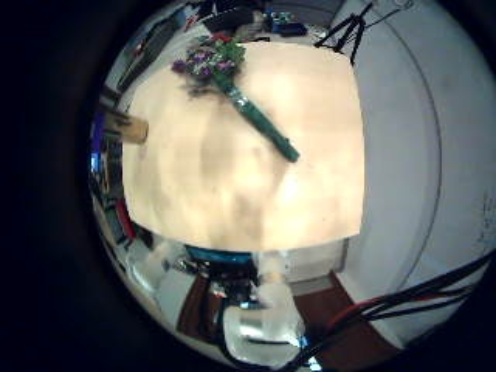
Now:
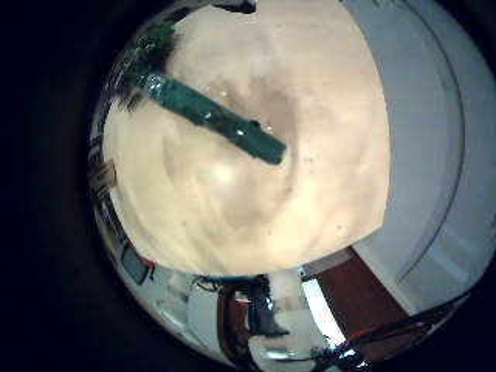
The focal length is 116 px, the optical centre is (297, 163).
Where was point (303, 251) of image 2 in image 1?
[292, 235]
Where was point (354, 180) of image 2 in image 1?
[333, 186]
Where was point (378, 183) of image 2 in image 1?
[352, 194]
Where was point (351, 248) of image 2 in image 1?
[333, 276]
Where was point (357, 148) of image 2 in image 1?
[337, 166]
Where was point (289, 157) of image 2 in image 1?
[297, 163]
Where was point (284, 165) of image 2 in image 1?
[294, 166]
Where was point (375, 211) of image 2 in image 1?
[350, 217]
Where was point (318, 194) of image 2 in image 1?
[310, 189]
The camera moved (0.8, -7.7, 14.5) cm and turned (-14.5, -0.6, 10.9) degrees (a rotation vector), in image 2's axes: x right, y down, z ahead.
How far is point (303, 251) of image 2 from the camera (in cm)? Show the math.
Same point in image 1: (292, 235)
Lens distortion: too large to triangulate
Depth by eye ≈ 23.9 cm
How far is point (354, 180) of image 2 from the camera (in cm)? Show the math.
Same point in image 1: (333, 186)
Lens distortion: small
Corrected for the turn = (333, 186) rotated by (14.5, 0.6, -10.9) degrees = (335, 149)
Shift in y = 149 - 180 = -31 px
Pixels from centre = 149 - 163 = -14 px
Depth = (focal length * move down - pixels from centre * move ahead) / shift = (116 * (-7.7) - (-14) * 14.5) / (-31) = (-893.2 - (-203)) / (-31) = -690.2 / (-31) = 22.3 cm
